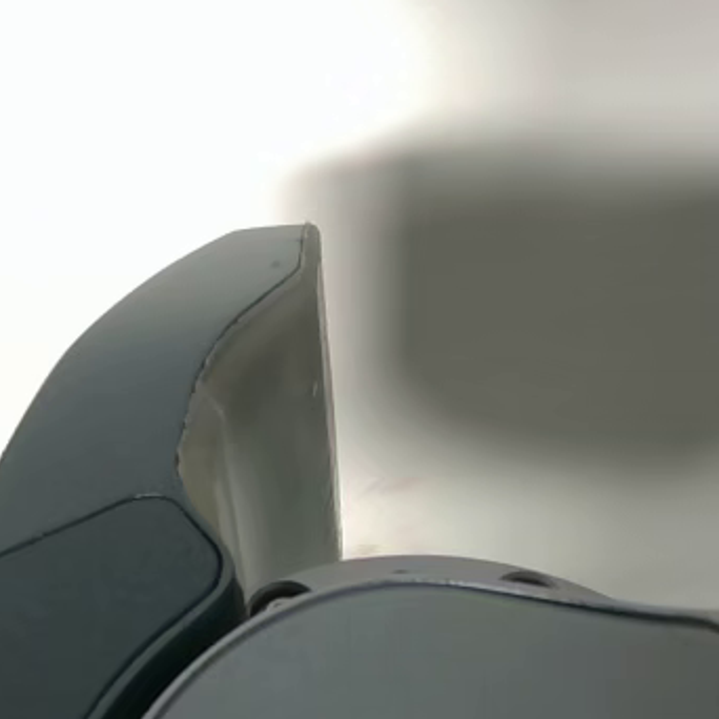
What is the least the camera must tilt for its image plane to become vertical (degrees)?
56
